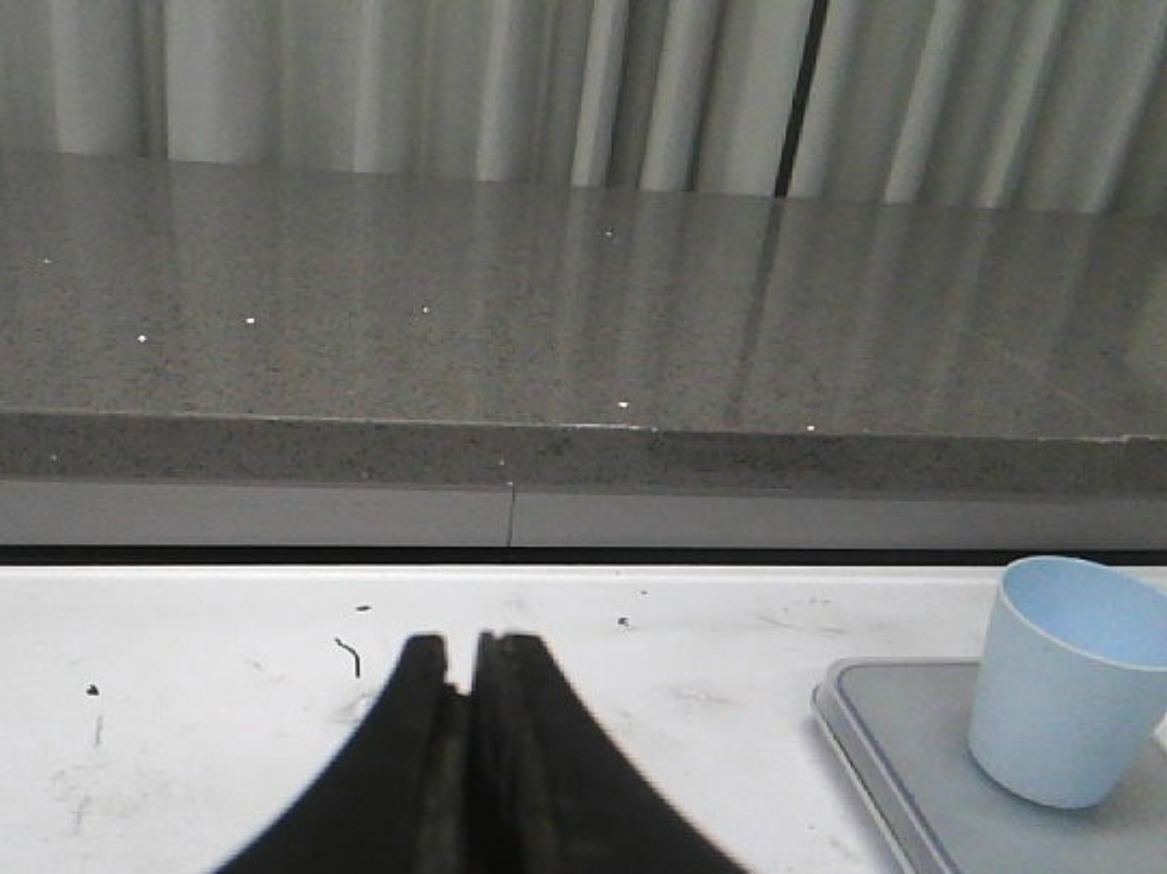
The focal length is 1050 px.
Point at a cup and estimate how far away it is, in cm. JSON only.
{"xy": [1069, 709], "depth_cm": 40.6}
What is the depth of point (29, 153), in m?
1.065
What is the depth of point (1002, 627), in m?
0.419
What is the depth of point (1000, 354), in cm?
75.8
